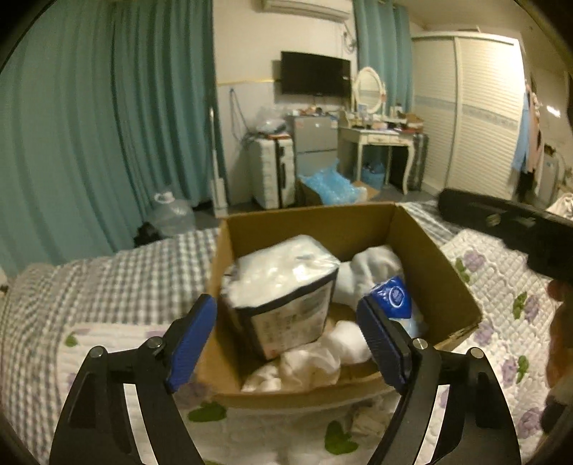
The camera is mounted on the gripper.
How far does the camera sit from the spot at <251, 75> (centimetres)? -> 147.4 centimetres
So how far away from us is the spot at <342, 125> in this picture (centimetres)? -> 181.7 centimetres
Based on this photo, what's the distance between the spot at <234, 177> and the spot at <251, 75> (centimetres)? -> 95.3 centimetres
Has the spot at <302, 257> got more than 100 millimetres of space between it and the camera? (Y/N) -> Y
